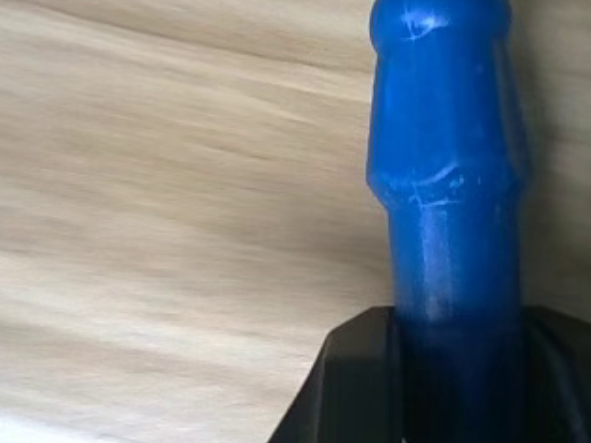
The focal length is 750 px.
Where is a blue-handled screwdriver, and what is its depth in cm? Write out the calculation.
Location: (445, 276)
Edges: (394, 308), (519, 302)
Size in pixels = √((519 - 394)² + (308 - 302)²) = 125 px
Physical size ≈ 1.5 cm
Distance = focal length × physical size / size in pixels = 750 × 1.5 / 125 = 9.0 cm
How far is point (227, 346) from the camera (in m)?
0.117
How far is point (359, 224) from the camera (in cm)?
11.5
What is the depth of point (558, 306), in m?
0.110
